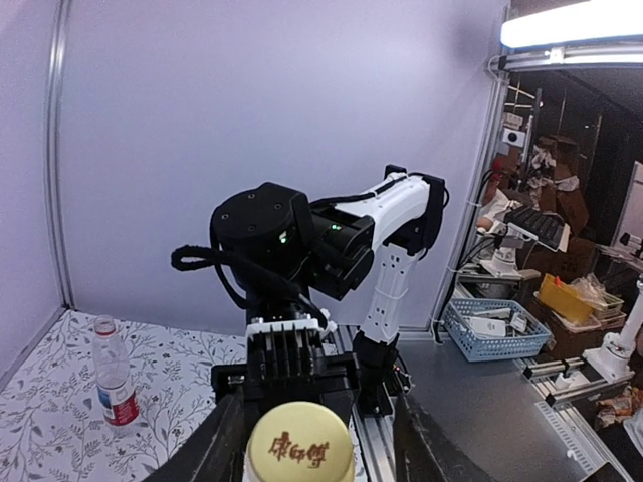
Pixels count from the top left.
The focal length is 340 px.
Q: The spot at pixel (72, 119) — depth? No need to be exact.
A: 24 inches
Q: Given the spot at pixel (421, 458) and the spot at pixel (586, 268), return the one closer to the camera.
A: The spot at pixel (421, 458)
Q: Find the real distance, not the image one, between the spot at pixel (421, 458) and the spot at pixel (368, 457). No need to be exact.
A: 22 inches
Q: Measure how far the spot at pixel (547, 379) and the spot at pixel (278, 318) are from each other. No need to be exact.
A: 35 inches
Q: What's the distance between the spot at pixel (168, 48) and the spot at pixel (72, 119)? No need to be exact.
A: 11 inches
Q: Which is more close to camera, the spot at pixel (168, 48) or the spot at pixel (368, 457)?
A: The spot at pixel (368, 457)
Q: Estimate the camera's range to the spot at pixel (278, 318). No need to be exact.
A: 10 inches
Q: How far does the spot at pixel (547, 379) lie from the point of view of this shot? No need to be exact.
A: 29 inches
